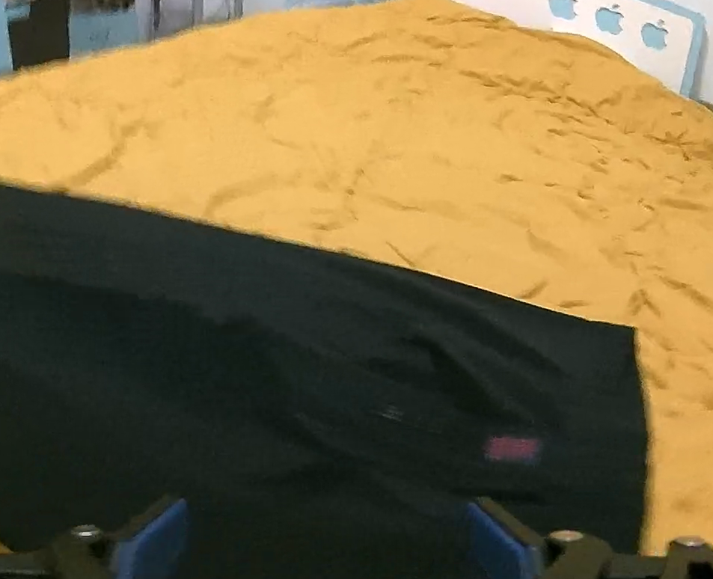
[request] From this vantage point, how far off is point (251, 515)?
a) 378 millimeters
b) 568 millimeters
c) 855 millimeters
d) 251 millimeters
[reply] d
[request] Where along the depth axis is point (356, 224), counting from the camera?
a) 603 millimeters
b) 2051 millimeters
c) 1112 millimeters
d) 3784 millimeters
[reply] a
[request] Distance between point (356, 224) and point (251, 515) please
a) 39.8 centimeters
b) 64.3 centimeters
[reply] a
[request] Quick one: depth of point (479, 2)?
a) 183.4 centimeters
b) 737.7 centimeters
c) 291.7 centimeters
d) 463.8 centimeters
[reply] a
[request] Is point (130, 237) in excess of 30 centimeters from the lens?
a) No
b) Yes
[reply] b
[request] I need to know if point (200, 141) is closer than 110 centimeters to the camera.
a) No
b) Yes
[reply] b
